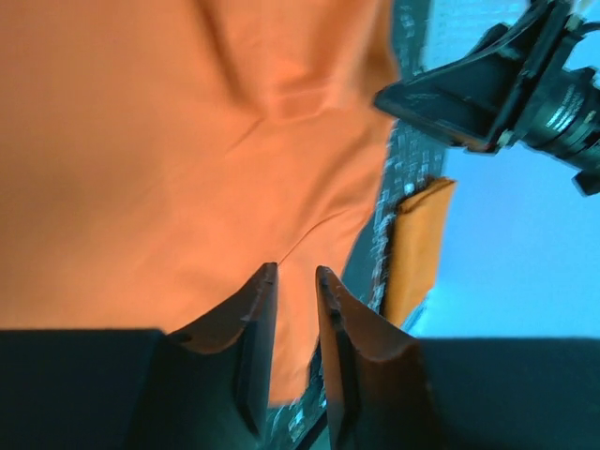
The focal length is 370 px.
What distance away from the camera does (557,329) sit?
0.686 metres

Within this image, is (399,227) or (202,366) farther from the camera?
(399,227)

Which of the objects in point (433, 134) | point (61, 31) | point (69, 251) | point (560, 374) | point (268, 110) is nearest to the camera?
point (560, 374)

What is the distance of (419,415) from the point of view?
43mm

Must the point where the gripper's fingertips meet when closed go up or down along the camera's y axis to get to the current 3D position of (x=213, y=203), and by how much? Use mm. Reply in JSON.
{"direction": "up", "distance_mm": 33}

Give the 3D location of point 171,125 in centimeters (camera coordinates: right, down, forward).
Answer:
(-6.1, -4.8, 17.0)

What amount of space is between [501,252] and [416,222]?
0.286 metres

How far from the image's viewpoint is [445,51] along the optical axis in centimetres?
46.2

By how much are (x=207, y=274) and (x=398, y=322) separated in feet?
1.453

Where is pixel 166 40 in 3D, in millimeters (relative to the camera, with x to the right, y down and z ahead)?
(-58, -81, 156)

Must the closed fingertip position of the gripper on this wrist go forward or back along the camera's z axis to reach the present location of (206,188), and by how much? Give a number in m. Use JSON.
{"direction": "forward", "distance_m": 0.048}

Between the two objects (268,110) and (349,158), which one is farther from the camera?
(349,158)

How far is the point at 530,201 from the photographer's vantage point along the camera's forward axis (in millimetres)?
637

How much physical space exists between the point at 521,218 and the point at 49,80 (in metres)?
0.719

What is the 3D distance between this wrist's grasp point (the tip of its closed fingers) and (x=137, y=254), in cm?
7.9

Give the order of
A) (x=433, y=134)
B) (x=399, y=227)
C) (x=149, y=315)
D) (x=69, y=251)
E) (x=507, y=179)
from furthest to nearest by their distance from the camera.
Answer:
1. (x=507, y=179)
2. (x=399, y=227)
3. (x=433, y=134)
4. (x=149, y=315)
5. (x=69, y=251)

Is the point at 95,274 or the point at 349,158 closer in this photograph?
the point at 95,274

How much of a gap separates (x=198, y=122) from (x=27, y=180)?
0.079 metres

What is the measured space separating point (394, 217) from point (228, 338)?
43.2 cm

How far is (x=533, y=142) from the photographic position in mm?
280

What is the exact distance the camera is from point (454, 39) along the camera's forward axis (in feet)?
1.553

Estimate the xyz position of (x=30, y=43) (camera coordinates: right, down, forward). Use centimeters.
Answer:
(-8.9, -6.1, 11.9)

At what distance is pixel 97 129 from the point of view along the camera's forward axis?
14.3 cm

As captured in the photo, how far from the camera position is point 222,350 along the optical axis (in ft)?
0.208

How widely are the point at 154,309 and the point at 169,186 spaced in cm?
6.4

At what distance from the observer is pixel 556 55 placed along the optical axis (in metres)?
0.237

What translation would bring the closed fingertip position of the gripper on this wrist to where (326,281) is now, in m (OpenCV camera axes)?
(0.011, -0.001, -0.023)
